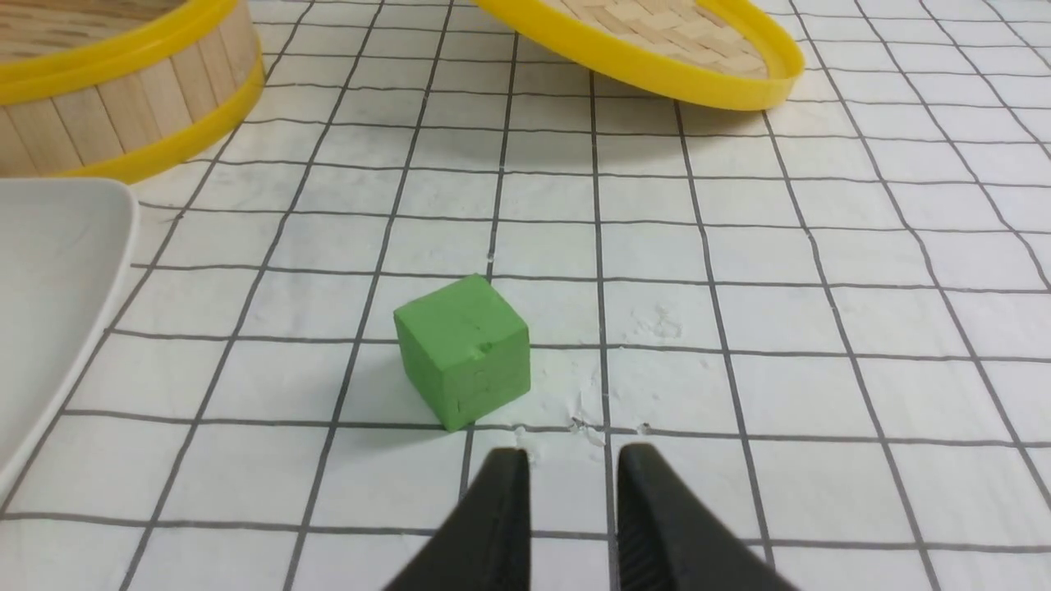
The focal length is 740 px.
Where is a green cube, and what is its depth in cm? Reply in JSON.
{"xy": [465, 350], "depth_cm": 24.3}
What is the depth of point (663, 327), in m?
0.30
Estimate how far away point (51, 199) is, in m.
0.32
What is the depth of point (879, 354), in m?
0.29
